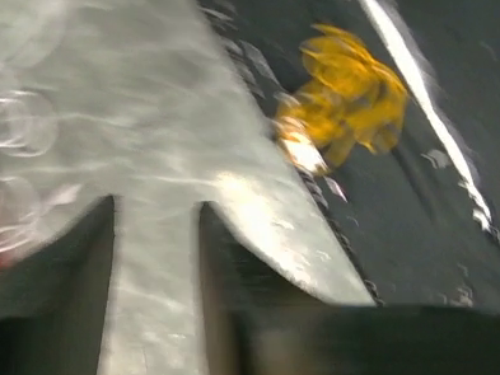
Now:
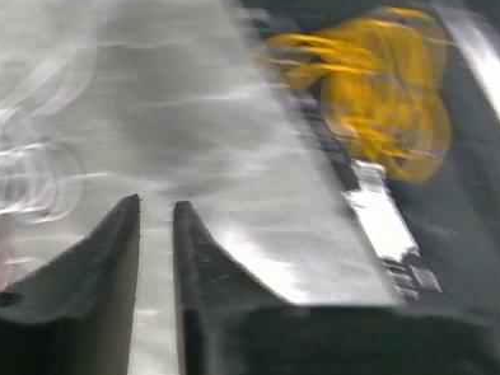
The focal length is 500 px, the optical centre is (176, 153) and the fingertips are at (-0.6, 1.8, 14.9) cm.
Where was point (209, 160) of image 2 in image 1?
[159, 100]
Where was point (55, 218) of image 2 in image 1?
[37, 153]
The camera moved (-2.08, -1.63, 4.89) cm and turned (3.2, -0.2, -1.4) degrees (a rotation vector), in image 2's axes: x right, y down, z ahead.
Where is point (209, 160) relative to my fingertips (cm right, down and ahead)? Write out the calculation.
Match in image 1: (159, 100)
Lens distortion: small
Without the rotation = (159, 100) rotated by (-3.2, 0.2, 1.4) degrees = (162, 128)
Disparity in x = 162 − 209 = -47 px
Pixels from centre = 162 − 176 = -14 px
Depth = (focal length × move right − pixels from centre × move ahead) / disparity = (500 × (-2.08) − (-14) × 4.89) / (-47) = (-1040 − (-68.46)) / (-47) = -971.54 / (-47) = 20.7 cm
Right of the camera = (x − centre x) × depth / focal length = (209 − 176) × 20.7 / 500 = 1.4 cm
Down from the camera = (y − centre y) × depth / focal length = (160 − 153) × 20.7 / 500 = 0.3 cm
Offset = (right, down, depth) − fingertips = (1.4, 0.3, 20.7) − (-0.6, 1.8, 14.9) = (2.0, -1.5, 5.8) cm
Is that point where the fingertips would close? no
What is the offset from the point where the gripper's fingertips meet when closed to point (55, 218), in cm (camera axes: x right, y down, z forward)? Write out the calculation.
Match in image 1: (37, 153)
Lens distortion: small
Without the rotation = (37, 153) rotated by (-3.2, 0.2, 1.4) degrees = (38, 178)
Disparity in y = 178 − 218 = -40 px
Pixels from centre = 178 − 153 = 25 px
Depth = (focal length × move down − pixels from centre × move ahead) / disparity = (500 × (-1.63) − 25 × 4.89) / (-40) = (-815 − 122.25) / (-40) = -937.25 / (-40) = 23.4 cm
Right of the camera = (x − centre x) × depth / focal length = (55 − 176) × 23.4 / 500 = -5.7 cm
Down from the camera = (y − centre y) × depth / focal length = (218 − 153) × 23.4 / 500 = 3.0 cm
Offset = (right, down, depth) − fingertips = (-5.7, 3.0, 23.4) − (-0.6, 1.8, 14.9) = (-5.1, 1.2, 8.5) cm
Is that point where the fingertips would close? no
